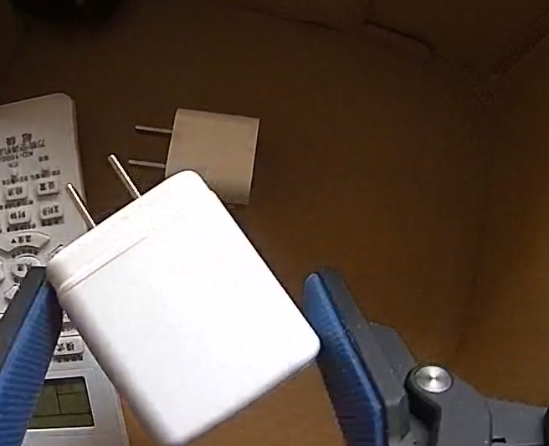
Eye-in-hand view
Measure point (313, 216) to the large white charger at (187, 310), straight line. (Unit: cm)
Somewhere around 9.8 centimeters.
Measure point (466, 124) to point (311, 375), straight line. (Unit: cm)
Somewhere around 11.8 centimeters.
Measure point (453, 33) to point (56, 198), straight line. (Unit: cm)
Somewhere around 16.2 centimeters.
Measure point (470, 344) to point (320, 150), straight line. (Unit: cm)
Somewhere around 9.5 centimeters.
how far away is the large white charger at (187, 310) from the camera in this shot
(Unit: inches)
4.1 inches.
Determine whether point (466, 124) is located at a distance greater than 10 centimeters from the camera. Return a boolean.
true
